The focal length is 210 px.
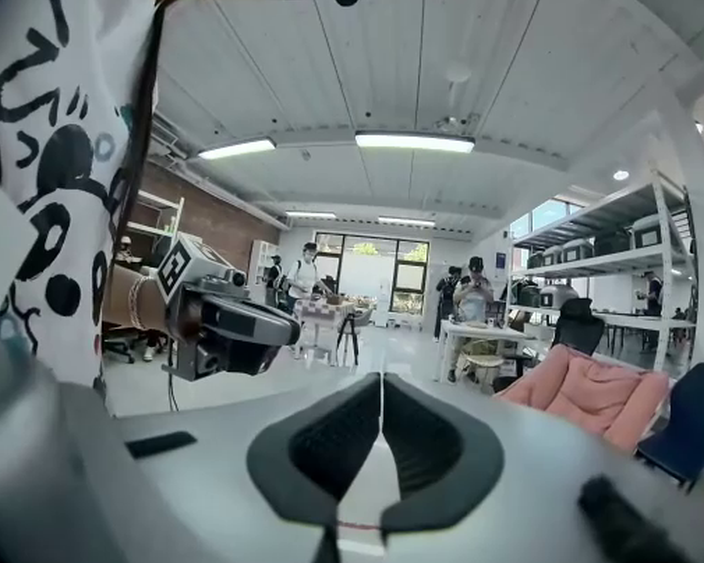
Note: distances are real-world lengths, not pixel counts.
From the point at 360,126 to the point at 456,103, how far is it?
110.0 cm

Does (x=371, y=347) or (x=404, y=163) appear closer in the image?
(x=404, y=163)

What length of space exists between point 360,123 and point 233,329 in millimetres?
2623

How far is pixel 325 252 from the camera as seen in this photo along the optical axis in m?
5.402

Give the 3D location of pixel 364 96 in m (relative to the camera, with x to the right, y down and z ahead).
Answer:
(0.066, -1.816, 1.651)

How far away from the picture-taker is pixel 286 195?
4428mm

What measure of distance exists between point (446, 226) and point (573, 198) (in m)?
5.287

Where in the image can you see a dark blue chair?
(692, 424)

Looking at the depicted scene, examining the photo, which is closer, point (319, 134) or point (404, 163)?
point (319, 134)

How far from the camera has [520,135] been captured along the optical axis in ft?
5.102

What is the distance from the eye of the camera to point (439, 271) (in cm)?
486.2

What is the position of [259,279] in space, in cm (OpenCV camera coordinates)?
(-242.5, -4.3, 541.3)

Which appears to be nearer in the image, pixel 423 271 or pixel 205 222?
pixel 205 222

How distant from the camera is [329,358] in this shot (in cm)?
277.2

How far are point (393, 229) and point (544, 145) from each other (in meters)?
3.663

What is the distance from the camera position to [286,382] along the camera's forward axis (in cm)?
218.6

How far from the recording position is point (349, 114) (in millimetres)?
1942

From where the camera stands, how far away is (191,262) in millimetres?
222
